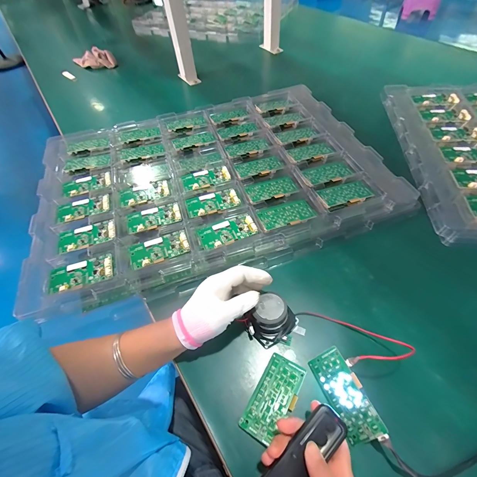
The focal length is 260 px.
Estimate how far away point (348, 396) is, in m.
0.31
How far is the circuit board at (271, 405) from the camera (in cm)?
31.8
